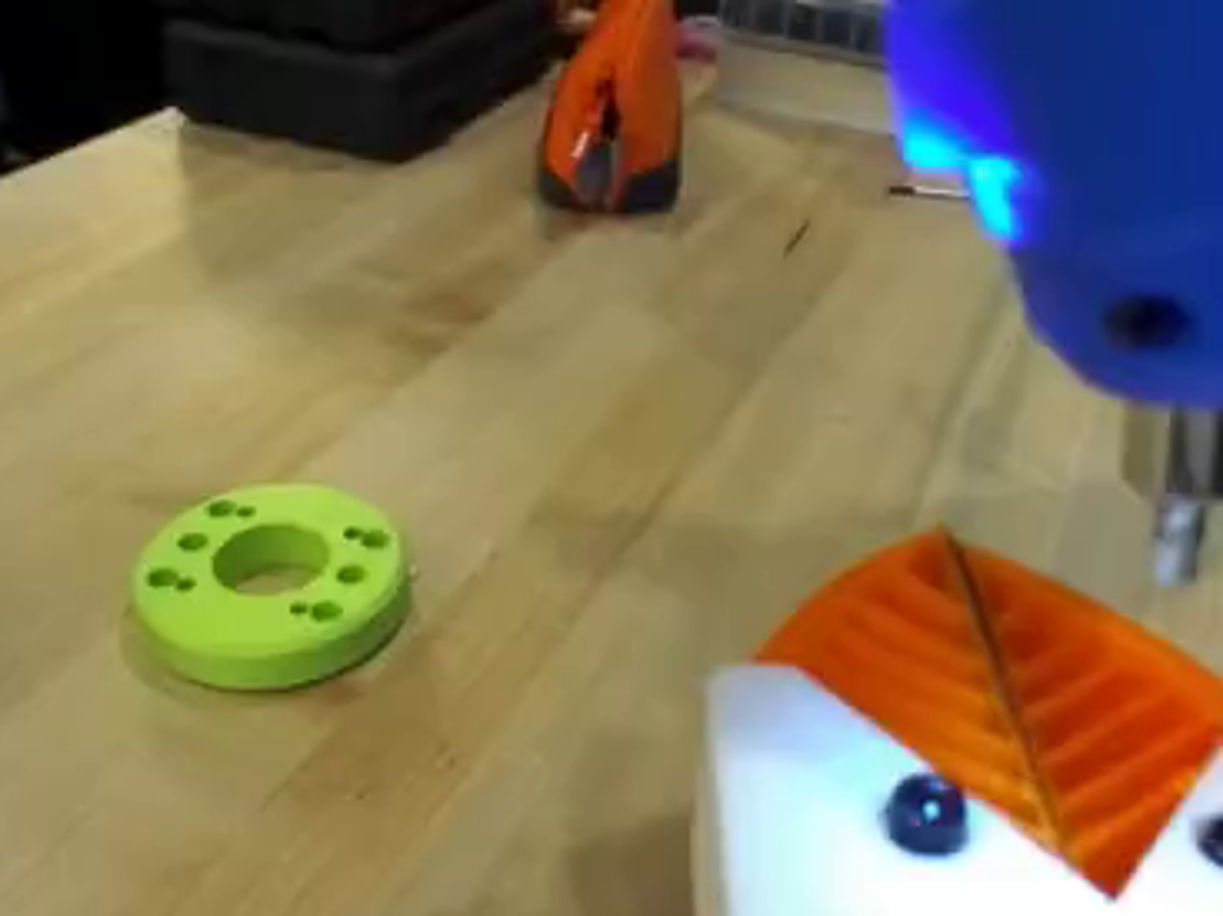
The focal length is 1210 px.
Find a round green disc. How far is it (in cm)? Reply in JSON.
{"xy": [274, 571], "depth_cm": 42.5}
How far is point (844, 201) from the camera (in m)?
0.733
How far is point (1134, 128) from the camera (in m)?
0.081
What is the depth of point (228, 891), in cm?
32.7
